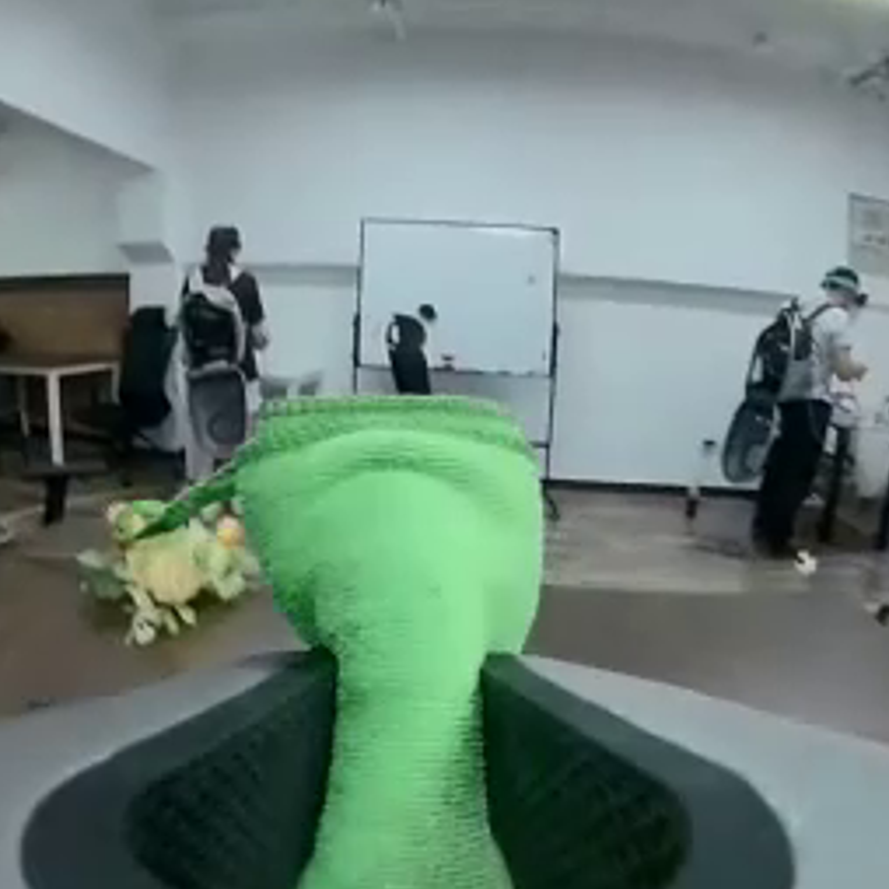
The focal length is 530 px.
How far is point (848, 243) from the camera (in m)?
2.96
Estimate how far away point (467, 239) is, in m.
3.06
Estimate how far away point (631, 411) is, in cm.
335.2
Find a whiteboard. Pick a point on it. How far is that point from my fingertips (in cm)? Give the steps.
Where the fingertips would meet: at (382, 645), depth ≈ 10.7 cm
Whiteboard: at (488, 278), depth ≈ 307.6 cm
Ahead = object depth - fingertip depth = 307.6 - 10.7 = 296.9 cm
Right of the fingertips ≈ 44.1 cm
Down from the fingertips ≈ -75.7 cm
Total distance = √(ahead² + right² + down²) = √(296.9² + 44.1² + (-75.7)²) = 309.6 cm
